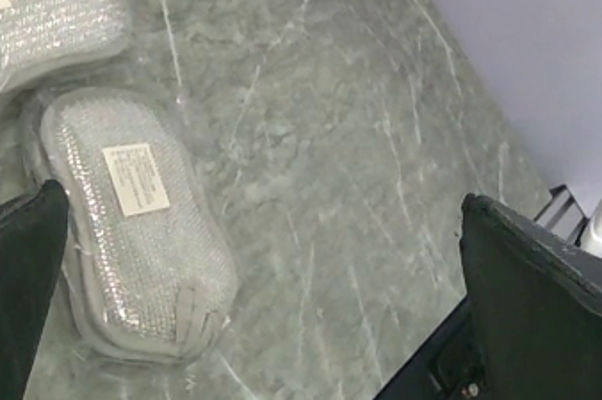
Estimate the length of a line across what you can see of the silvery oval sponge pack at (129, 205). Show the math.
True size ≈ 15.7 cm
Endpoints: (94, 90), (176, 361)
Size in pixels = √((176 - 94)² + (361 - 90)²) = 283 px
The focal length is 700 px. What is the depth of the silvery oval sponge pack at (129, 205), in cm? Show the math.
Depth = focal length · true size / size in pixels = 700 · 15.7 / 283 = 38.8 cm
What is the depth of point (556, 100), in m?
0.818
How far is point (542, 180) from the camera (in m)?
0.823
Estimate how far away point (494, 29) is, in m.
0.837
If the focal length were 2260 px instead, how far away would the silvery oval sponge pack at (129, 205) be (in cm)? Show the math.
Depth = focal length · true size / size in pixels = 2260 · 15.7 / 283 = 125.4 cm
